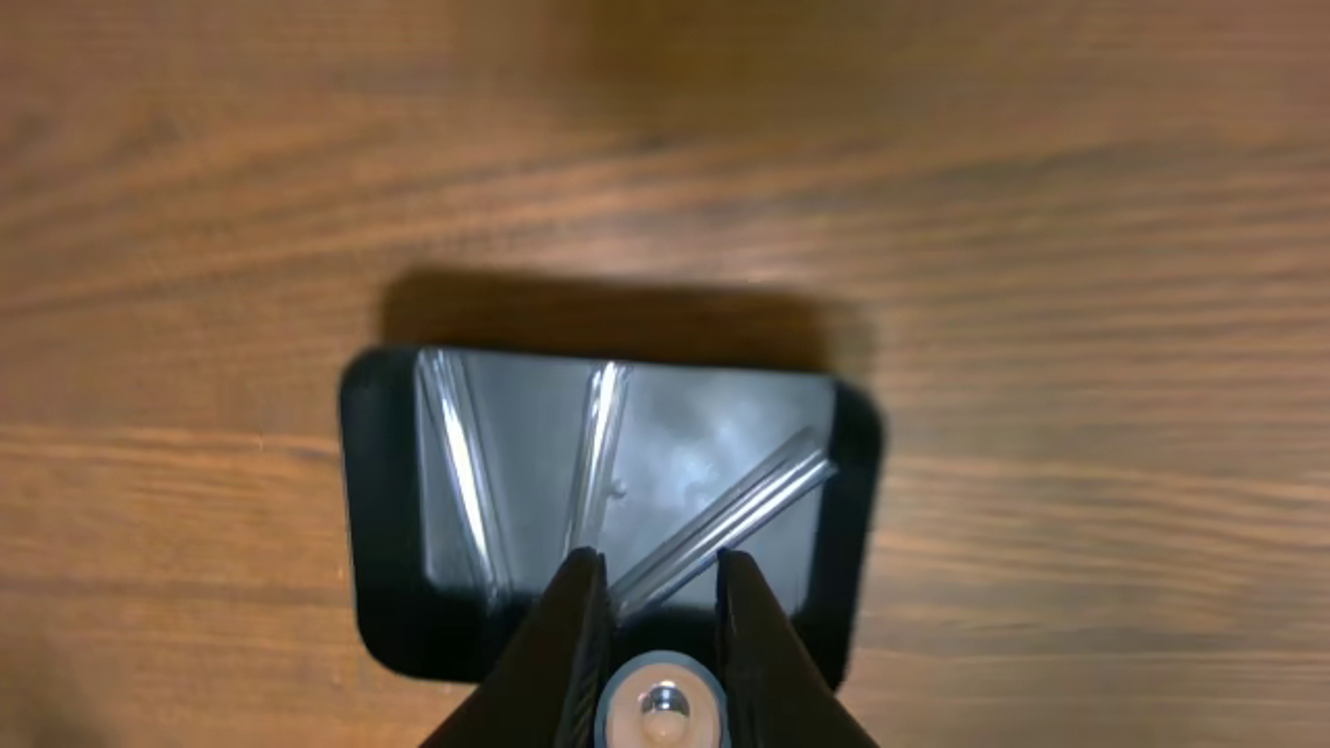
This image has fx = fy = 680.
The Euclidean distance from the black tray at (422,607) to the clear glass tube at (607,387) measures 0.125m.
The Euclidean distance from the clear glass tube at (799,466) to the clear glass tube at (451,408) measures 0.142m.
